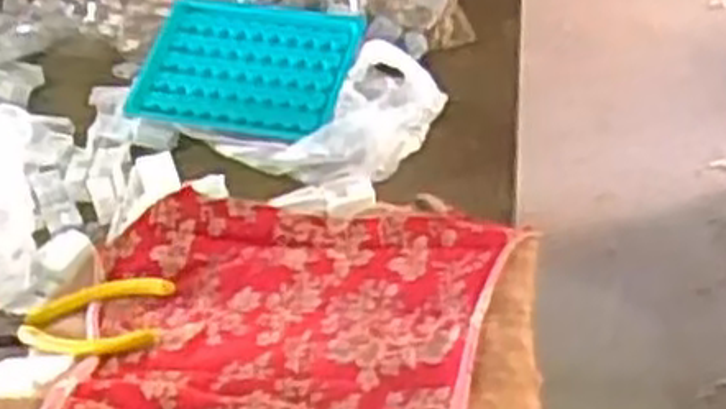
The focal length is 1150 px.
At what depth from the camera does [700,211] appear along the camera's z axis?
1736 mm

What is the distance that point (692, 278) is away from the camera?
1603mm

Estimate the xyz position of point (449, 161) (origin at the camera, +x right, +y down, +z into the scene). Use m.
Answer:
(0.048, -0.024, 0.640)

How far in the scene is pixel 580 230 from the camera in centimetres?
172.6

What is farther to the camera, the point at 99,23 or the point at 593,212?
the point at 593,212

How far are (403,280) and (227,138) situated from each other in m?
0.17

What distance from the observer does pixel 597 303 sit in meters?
1.59

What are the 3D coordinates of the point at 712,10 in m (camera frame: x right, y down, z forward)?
(0.704, -0.391, 2.301)

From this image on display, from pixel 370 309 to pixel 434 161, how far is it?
0.13 m

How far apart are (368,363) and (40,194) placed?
0.26 meters

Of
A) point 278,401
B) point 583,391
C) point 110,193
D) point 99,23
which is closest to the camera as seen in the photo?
point 278,401

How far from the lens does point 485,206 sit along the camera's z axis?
0.61m

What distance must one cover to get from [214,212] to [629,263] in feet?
3.76

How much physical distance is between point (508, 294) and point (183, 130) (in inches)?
10.04

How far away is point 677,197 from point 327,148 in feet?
4.12

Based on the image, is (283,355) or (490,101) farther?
(490,101)

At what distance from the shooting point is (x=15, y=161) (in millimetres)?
666

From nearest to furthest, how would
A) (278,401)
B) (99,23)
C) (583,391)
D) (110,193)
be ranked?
(278,401), (110,193), (99,23), (583,391)

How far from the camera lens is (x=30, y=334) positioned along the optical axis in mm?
553

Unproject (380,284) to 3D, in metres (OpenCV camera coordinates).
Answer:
(0.008, 0.039, 0.557)

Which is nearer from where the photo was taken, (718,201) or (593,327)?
(593,327)

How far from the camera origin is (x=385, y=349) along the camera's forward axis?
0.52m

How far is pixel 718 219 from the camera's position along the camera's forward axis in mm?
1705
